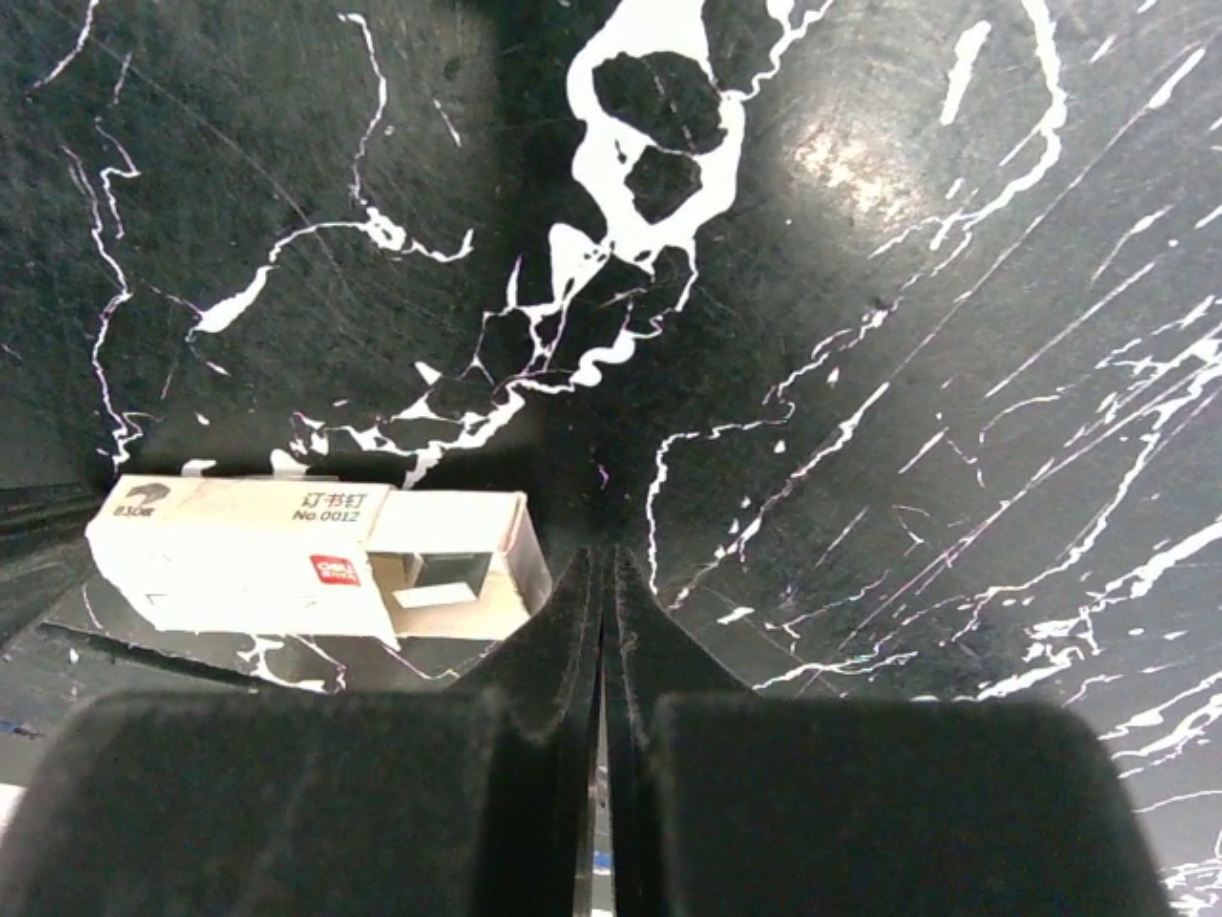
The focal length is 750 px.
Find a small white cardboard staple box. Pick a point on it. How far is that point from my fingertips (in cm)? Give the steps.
Where the fingertips would meet: pixel (604, 565), depth ≈ 14.9 cm
Small white cardboard staple box: pixel (210, 554), depth ≈ 13.7 cm
Forward = object depth − fingertip depth = 13.7 − 14.9 = -1.2 cm
Right of the fingertips ≈ -7.2 cm
Down from the fingertips ≈ -0.3 cm
Distance = √(forward² + right² + down²) = √((-1.2)² + (-7.2)² + (-0.3)²) = 7.3 cm
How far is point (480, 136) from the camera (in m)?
0.097
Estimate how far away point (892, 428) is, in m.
0.127
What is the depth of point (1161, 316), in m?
0.109
